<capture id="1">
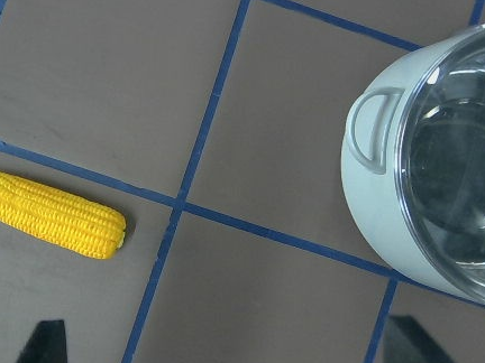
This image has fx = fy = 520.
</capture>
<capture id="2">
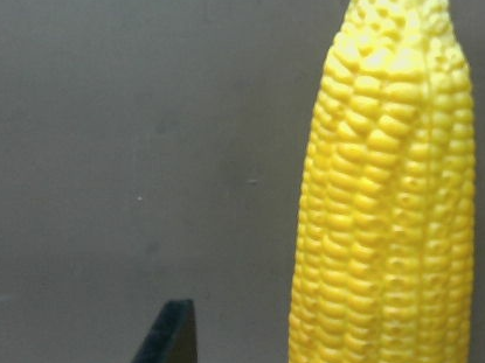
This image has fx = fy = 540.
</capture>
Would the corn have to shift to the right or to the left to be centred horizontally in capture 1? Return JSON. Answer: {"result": "right"}
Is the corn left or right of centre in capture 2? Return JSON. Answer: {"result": "right"}
